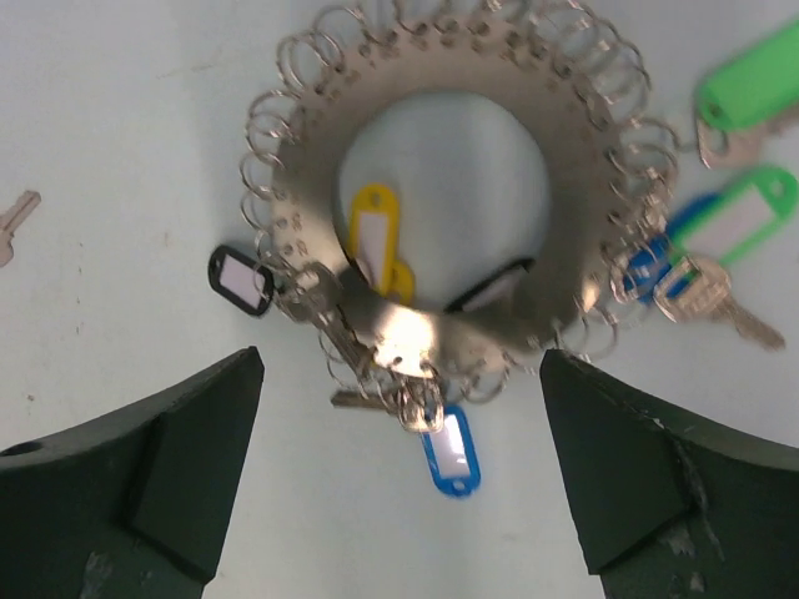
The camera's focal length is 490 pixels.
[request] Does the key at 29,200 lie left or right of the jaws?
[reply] left
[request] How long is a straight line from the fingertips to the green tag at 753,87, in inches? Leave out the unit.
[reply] 6.3
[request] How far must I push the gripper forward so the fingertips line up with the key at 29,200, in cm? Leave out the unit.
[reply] 11.5
